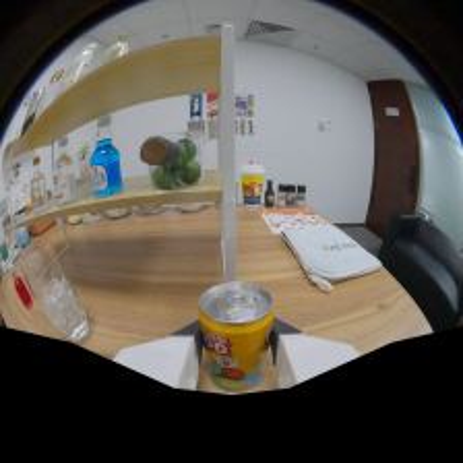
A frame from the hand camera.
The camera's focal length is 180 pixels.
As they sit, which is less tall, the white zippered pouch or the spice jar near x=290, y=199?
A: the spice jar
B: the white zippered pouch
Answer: B
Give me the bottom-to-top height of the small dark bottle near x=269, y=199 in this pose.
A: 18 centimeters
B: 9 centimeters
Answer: B
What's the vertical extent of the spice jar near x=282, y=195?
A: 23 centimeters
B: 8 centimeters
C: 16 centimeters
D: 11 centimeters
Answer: B
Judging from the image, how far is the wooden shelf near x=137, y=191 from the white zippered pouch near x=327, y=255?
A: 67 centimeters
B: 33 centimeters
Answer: B
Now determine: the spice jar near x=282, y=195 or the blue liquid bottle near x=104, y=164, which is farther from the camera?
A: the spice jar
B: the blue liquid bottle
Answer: A
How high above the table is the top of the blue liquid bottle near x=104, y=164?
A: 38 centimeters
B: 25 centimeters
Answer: B
